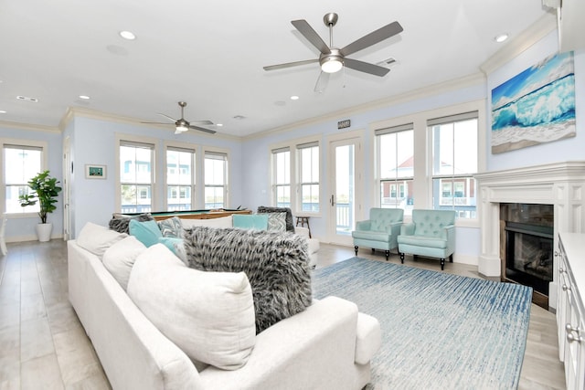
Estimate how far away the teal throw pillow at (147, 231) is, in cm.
240.8
